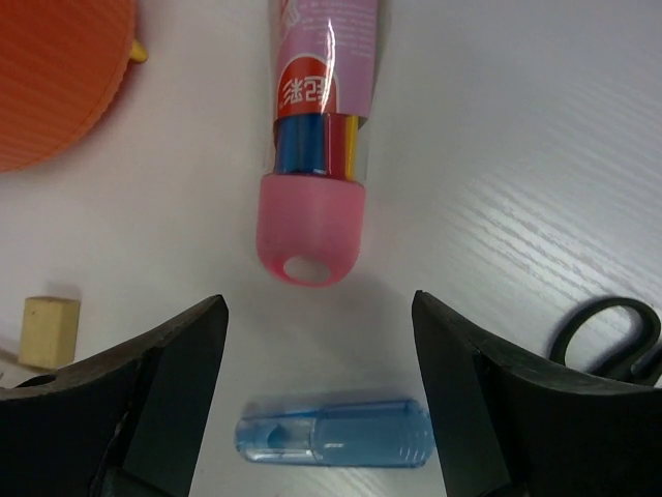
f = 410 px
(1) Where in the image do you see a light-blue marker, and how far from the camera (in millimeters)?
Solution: (331, 436), 172 millimetres
